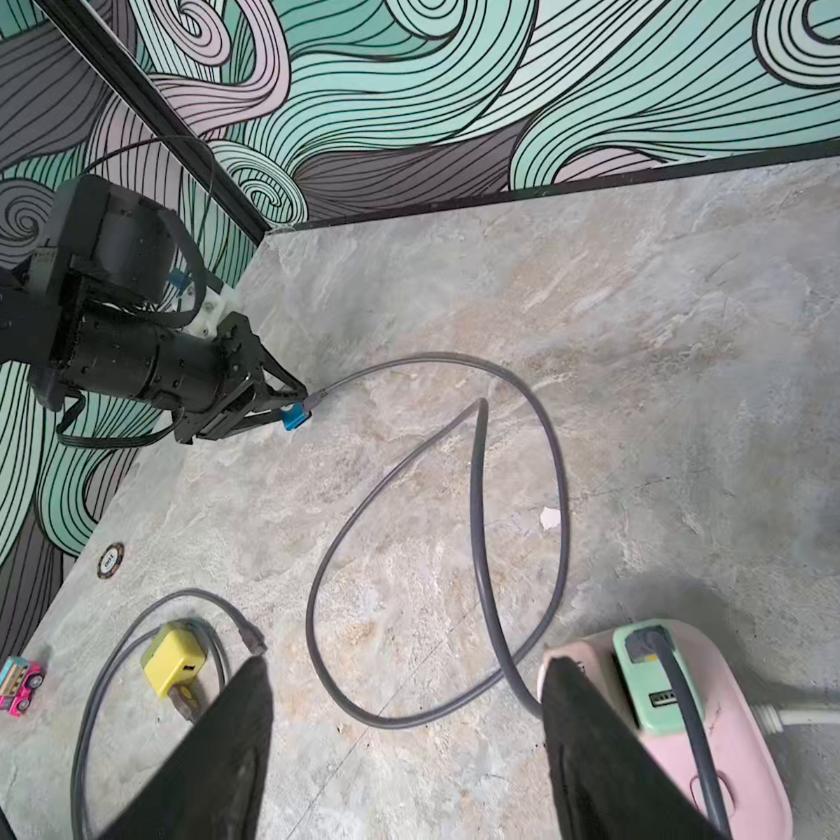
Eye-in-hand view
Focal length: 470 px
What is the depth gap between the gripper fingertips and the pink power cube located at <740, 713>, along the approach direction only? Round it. The forward offset of the pink power cube located at <740, 713> from the gripper's fingertips along the gripper's axis is 8 cm.
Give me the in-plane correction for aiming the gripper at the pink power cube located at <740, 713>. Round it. The alignment correction needed for the pink power cube located at <740, 713> in the gripper frame is 16 cm right and 13 cm down.
